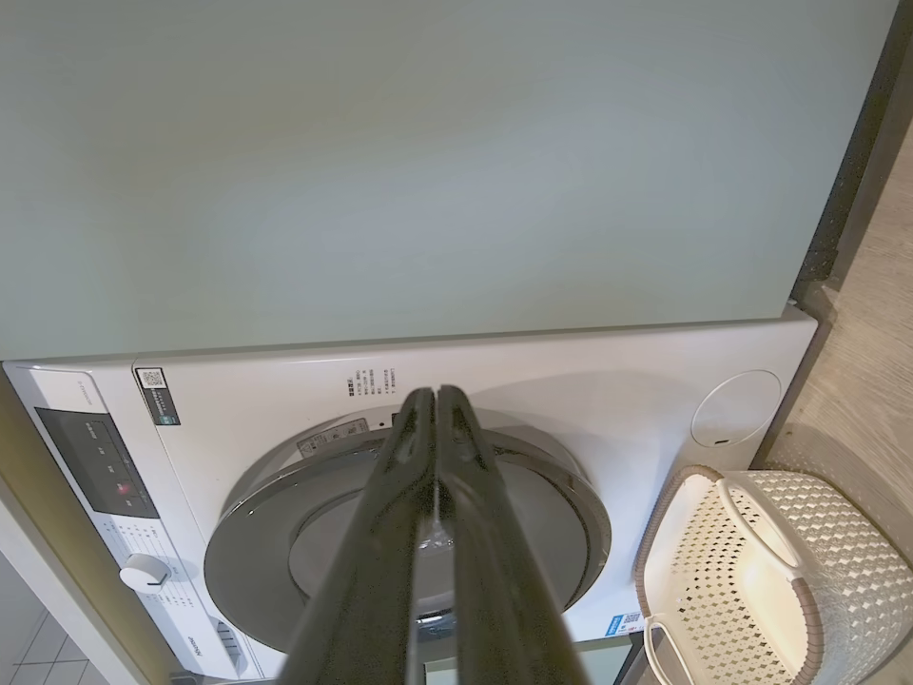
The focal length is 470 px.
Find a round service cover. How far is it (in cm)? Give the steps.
Location: (735, 408)
Opposite edges: (692, 435), (781, 384)
Size in pixels = √((781 - 692)² + (435 - 384)²) = 103 px
True size ≈ 11.1 cm
Depth = focal length · true size / size in pixels = 470 · 11.1 / 103 = 50.7 cm
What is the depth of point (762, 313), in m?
0.454
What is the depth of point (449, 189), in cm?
36.0
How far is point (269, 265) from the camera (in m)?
0.372
